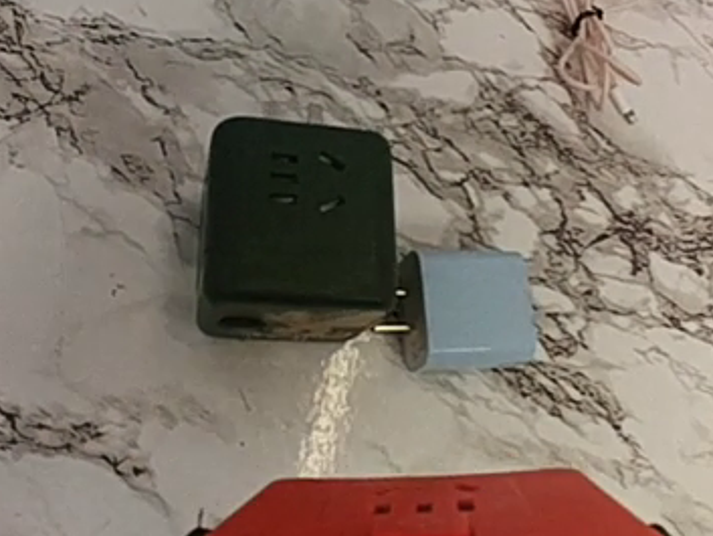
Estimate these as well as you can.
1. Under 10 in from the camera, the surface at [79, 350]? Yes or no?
Yes
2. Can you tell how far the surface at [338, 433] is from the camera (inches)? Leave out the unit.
9.3
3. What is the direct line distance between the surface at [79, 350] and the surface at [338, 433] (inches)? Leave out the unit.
3.7
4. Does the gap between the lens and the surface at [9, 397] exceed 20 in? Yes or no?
No
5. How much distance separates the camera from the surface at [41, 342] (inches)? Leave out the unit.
8.6
